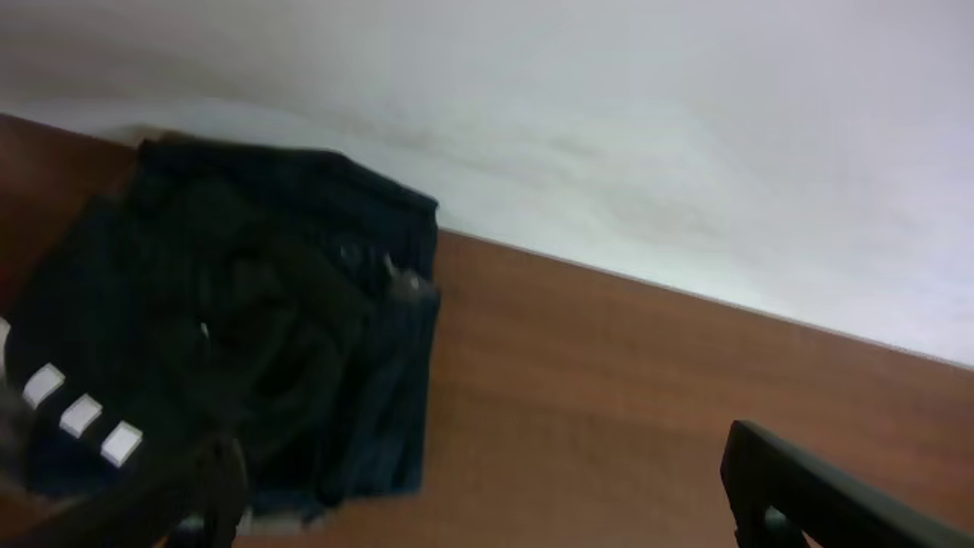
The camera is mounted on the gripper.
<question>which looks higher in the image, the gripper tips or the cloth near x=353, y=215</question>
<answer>the cloth near x=353, y=215</answer>
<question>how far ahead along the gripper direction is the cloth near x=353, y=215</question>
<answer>32.1 cm</answer>
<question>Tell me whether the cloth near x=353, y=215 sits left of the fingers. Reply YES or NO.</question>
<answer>YES</answer>
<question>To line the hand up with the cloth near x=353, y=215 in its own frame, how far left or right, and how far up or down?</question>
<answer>left by 11.3 cm, down by 6.4 cm</answer>
